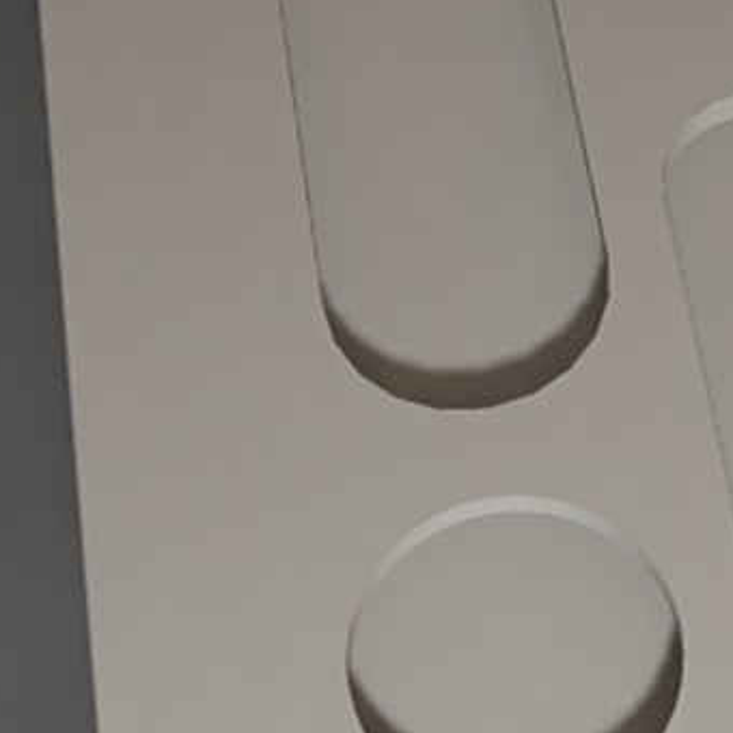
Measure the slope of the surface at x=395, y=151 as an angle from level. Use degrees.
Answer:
0°
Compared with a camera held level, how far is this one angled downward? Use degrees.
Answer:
64°
